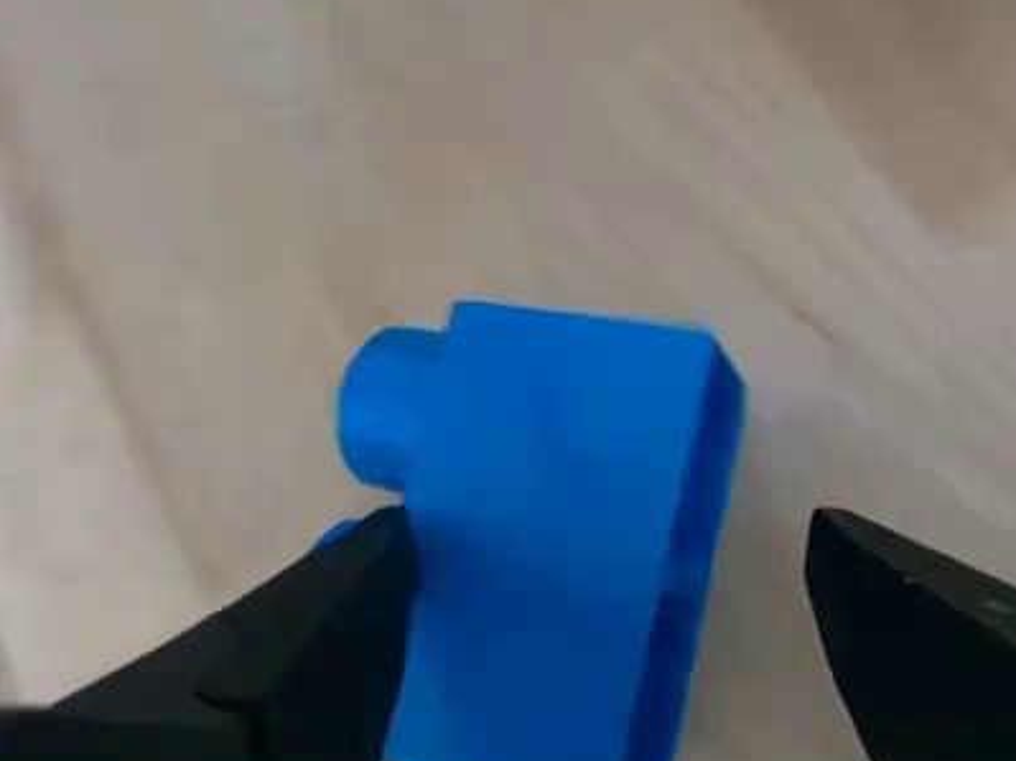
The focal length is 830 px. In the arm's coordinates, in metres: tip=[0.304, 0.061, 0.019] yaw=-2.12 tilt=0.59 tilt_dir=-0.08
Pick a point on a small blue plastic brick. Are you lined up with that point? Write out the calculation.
Small blue plastic brick: pixel (553, 551)
Where the gripper would land: (612, 542)
Offset right in the picture ≈ -0.006 m
Offset up in the picture ≈ -0.001 m
Picture right, in the arm's axes = (cos(yaw), sin(yaw)) = (cos(-2.12), sin(-2.12)) = (-0.522, -0.853)
Picture up, in the arm's axes = (-sin(yaw), cos(yaw)) = (0.853, -0.522)
Move = offset right · picture right + offset up · picture up = -0.006 · (-0.522, -0.853) + (-0.001) · (0.853, -0.522) = (0.002, 0.006) m
Target = tip + move = (0.304, 0.061) + (0.002, 0.006) = (0.306, 0.067) m
Distance to move = √(0.002² + 0.006²) = 0.006 m
Lined up (within 0.02 m)? 0.006 < 0.02, so yes
